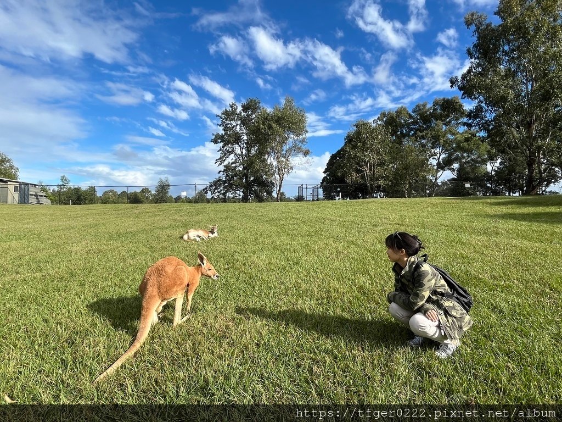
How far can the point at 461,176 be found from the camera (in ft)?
143

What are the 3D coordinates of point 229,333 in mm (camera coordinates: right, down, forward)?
(-560, 1325, 2945)

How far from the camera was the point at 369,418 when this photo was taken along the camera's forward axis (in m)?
1.88

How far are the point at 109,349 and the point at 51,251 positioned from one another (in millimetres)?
6065

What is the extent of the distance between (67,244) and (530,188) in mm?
33098

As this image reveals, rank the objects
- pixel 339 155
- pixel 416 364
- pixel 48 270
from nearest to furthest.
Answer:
pixel 416 364
pixel 48 270
pixel 339 155

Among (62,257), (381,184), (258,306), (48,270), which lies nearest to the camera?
(258,306)

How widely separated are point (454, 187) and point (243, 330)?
42408 millimetres

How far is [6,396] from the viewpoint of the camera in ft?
6.75

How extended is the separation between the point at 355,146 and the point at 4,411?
37.8 meters

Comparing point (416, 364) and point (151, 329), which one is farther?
point (151, 329)

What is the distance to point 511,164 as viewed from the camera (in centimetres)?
3897

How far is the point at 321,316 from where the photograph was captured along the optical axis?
130 inches

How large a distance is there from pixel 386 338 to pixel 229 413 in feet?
5.52

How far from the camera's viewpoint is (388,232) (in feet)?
28.4

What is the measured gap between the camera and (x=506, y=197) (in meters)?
17.8

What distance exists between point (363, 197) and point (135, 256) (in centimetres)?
3828

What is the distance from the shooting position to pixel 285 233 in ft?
29.3

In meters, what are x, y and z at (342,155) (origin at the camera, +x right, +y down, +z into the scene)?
(10.19, -9.18, 45.38)

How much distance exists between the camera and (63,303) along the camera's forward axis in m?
3.74

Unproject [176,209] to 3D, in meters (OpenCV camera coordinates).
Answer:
(-7.92, -0.15, 20.77)

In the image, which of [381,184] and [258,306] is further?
[381,184]
